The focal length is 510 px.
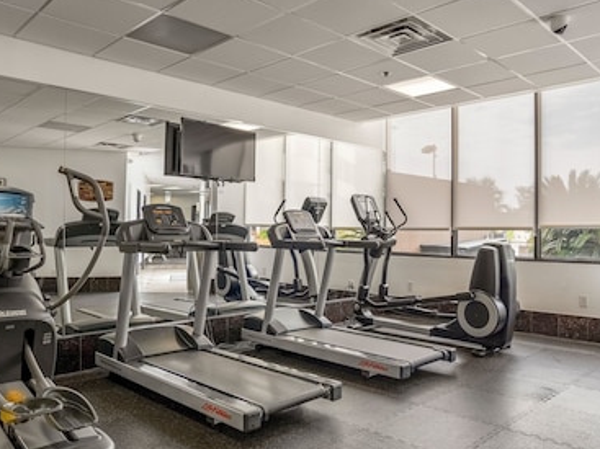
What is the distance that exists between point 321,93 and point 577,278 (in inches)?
153

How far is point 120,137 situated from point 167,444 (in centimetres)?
337

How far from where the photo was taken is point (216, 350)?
4.57 meters

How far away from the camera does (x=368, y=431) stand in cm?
326

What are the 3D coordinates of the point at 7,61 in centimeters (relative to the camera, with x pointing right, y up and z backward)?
(-261, 146, -465)

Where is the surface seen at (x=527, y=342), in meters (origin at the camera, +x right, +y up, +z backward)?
(2.70, -1.40, -5.88)

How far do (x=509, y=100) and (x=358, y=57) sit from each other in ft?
9.06

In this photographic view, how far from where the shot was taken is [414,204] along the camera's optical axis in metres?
7.93

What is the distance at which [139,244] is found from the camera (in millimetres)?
3991

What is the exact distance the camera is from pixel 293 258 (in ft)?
22.9

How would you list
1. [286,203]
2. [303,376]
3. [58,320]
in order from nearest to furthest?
1. [303,376]
2. [58,320]
3. [286,203]

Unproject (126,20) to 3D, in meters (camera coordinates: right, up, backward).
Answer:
(-1.44, 1.71, -4.33)

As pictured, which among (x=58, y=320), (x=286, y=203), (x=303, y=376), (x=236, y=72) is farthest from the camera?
(x=286, y=203)

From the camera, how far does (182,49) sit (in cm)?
504

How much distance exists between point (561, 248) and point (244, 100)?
4.45m

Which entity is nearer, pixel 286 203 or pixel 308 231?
pixel 308 231

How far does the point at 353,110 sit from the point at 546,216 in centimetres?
299

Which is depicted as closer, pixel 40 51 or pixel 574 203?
pixel 40 51

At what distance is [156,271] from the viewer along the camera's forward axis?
17.8ft

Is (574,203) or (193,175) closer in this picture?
(193,175)

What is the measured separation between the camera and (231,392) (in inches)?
136

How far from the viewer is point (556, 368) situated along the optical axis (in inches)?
188

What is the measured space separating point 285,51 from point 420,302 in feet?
11.3
